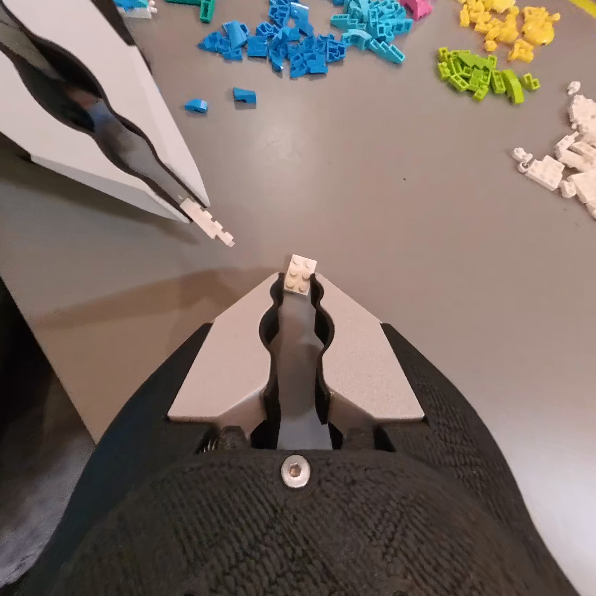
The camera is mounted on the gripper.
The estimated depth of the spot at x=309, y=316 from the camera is 15.2 cm.
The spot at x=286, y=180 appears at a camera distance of 17.8 cm.
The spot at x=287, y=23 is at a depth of 22.4 cm.
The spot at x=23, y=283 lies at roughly 14.3 cm from the camera.
